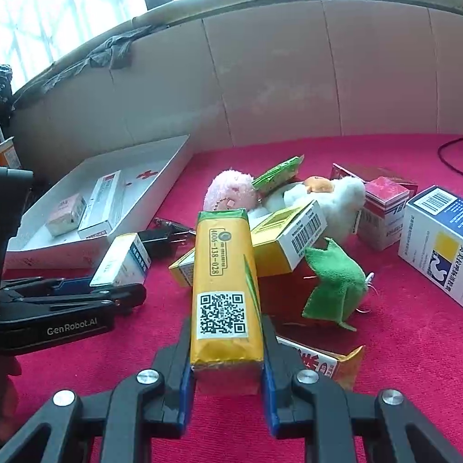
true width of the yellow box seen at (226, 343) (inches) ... 1
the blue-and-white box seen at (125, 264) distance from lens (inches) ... 8
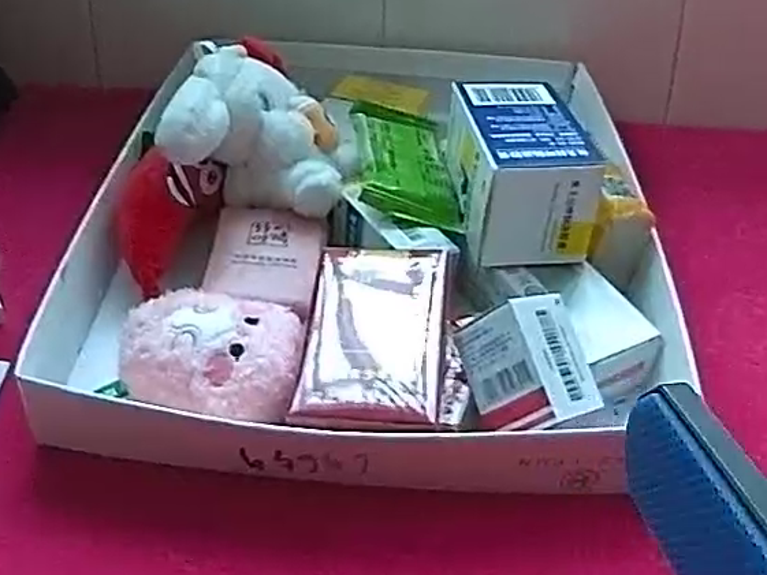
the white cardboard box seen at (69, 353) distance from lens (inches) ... 13
